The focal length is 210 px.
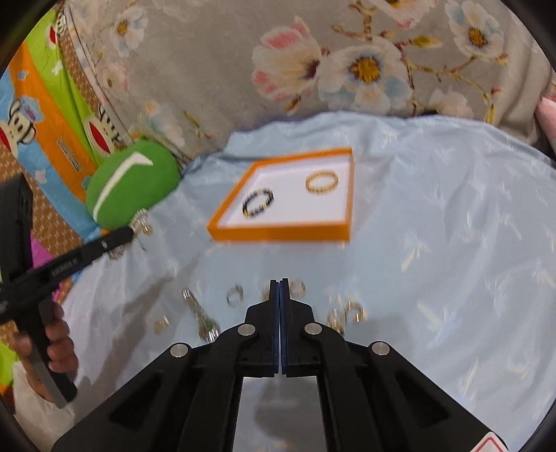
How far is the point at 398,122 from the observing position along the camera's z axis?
0.365 metres

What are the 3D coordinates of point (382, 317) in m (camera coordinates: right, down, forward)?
(0.091, 0.074, 0.166)

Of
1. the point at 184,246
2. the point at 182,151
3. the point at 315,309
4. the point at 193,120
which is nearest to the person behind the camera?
the point at 315,309

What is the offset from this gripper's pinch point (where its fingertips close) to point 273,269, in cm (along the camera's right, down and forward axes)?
(-0.8, 0.5, 12.2)

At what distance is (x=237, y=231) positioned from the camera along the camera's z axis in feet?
0.954

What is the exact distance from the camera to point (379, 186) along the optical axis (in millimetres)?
291

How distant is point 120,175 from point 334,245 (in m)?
0.658

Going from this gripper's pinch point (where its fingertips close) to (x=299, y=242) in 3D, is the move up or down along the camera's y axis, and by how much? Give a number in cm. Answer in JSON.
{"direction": "up", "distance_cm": 2.6}

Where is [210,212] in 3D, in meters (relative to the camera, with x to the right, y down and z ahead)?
(-0.134, -0.041, 0.399)

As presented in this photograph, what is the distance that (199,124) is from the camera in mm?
531

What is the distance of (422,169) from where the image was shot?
0.282 m

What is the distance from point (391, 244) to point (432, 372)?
146 mm

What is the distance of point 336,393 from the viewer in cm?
4.7

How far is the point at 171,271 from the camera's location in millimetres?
308

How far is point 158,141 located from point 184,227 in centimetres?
42.8

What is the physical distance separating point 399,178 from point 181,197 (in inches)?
18.60

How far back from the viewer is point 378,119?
359 mm

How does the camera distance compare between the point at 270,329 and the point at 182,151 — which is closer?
the point at 270,329

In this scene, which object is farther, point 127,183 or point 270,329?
point 127,183

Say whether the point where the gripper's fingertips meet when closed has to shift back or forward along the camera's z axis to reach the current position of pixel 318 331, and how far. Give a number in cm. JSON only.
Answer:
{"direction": "back", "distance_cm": 5.2}

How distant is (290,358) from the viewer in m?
0.066

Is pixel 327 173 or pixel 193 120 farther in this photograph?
pixel 193 120

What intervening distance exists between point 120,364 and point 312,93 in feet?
2.052

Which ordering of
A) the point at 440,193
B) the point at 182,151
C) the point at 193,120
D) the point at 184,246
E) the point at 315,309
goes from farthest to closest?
the point at 182,151 → the point at 193,120 → the point at 184,246 → the point at 440,193 → the point at 315,309

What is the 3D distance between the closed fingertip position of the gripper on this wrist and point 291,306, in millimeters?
34

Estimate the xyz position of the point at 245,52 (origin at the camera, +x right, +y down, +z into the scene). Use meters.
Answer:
(-0.074, -0.402, 0.346)

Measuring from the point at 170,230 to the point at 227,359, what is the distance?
408 mm
